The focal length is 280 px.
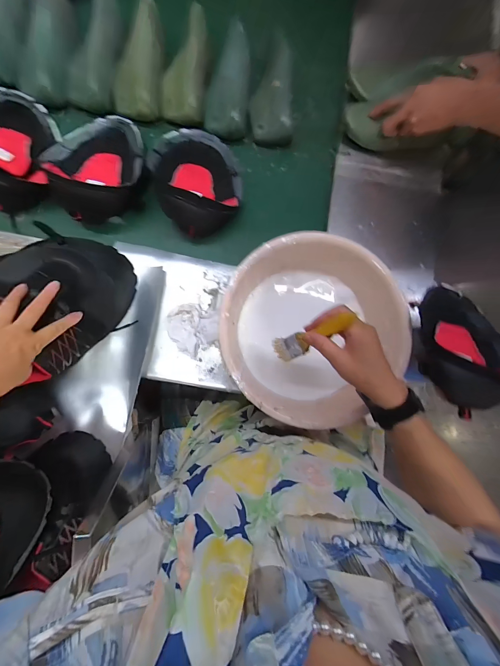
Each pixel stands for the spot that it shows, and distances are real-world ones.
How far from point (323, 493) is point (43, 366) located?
43.7 centimetres

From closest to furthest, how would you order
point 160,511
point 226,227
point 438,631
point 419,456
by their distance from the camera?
1. point 438,631
2. point 160,511
3. point 419,456
4. point 226,227

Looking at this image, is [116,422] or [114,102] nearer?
[116,422]

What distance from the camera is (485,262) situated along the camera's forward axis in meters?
0.63

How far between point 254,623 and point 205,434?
38.0cm

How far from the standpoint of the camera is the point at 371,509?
248 millimetres

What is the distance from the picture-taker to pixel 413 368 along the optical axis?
46.7 centimetres

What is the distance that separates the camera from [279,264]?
49.6 cm

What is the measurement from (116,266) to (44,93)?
0.42 m

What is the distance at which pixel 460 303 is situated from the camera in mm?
528

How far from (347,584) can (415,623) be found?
0.04 metres

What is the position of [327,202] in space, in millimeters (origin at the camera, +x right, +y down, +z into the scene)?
(175, -295, 626)

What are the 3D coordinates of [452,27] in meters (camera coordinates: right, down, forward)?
(0.524, -0.791, 0.716)

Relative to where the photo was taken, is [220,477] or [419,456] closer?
[220,477]

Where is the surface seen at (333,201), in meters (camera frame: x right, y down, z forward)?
(0.184, -0.292, 0.613)

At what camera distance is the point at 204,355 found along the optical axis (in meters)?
0.55

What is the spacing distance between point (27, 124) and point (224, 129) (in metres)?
0.41

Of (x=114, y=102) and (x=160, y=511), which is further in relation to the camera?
(x=114, y=102)

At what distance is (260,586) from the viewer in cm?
18.8

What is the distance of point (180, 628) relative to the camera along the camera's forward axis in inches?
5.88

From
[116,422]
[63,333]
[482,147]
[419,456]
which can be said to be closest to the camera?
[419,456]

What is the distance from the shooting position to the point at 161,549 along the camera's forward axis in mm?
224

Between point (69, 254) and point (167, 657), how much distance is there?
19.00 inches
